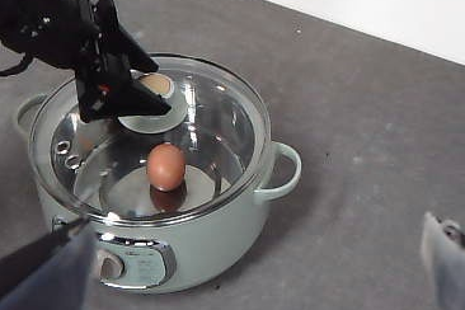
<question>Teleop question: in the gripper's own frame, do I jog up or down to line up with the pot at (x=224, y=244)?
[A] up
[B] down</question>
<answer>[B] down</answer>
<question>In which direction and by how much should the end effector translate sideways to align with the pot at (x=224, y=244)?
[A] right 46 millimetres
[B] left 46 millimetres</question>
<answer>[B] left 46 millimetres</answer>
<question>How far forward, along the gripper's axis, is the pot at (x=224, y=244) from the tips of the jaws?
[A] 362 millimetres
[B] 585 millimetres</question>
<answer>[A] 362 millimetres</answer>
